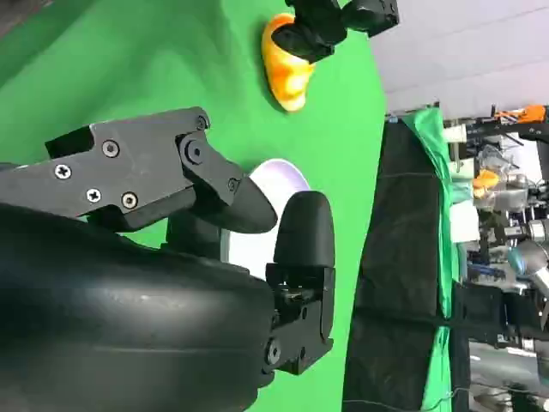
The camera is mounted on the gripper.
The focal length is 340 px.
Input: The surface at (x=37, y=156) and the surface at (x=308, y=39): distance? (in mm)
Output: roughly 201 mm
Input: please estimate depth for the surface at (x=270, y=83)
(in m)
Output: roughly 0.353 m
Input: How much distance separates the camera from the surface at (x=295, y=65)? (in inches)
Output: roughly 13.2 in
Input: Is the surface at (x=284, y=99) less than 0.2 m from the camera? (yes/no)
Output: no
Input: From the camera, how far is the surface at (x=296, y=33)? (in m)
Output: roughly 0.259 m
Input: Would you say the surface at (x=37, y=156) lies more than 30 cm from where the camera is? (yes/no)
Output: no
